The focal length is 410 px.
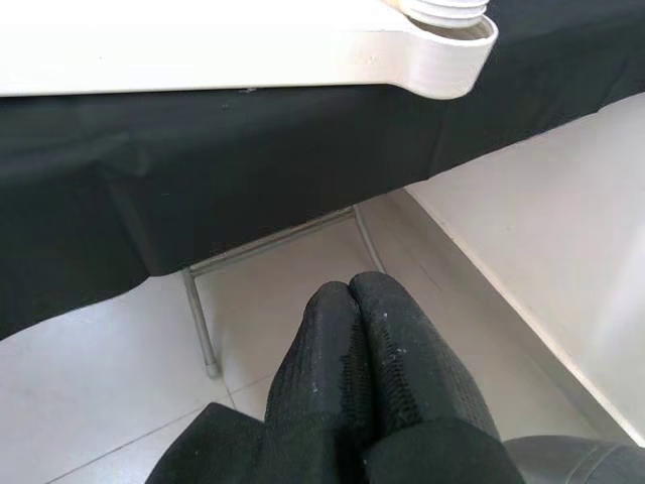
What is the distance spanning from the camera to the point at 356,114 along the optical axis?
0.278 meters

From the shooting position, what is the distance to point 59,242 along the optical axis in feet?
0.770

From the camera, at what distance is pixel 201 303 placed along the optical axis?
86.8 cm

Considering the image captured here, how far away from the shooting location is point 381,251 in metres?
0.983

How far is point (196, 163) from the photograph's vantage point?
0.793 feet

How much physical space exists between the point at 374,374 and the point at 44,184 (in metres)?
0.216

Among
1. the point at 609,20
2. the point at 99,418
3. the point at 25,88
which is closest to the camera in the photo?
the point at 25,88

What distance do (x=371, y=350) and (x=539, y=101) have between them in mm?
399

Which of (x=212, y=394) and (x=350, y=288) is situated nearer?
(x=350, y=288)

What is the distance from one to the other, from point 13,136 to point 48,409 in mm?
746

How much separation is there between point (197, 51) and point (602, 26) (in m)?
0.357

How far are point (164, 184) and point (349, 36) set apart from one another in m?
0.137

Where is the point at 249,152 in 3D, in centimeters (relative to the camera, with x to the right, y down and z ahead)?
(-5.0, -5.5, 25.5)

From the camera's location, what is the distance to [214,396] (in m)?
0.766

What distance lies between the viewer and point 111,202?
0.766 ft

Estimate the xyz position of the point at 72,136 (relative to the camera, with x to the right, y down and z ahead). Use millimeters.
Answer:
(-133, -54, 210)

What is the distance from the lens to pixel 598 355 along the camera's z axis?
809mm

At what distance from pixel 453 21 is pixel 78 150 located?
227 millimetres

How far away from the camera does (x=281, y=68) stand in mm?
240

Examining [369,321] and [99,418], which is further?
[99,418]

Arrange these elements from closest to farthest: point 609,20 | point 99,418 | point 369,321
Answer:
point 369,321 < point 609,20 < point 99,418

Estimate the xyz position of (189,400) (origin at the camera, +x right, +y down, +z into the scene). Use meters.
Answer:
(-0.260, 0.298, 0.760)

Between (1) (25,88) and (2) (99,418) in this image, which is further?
(2) (99,418)
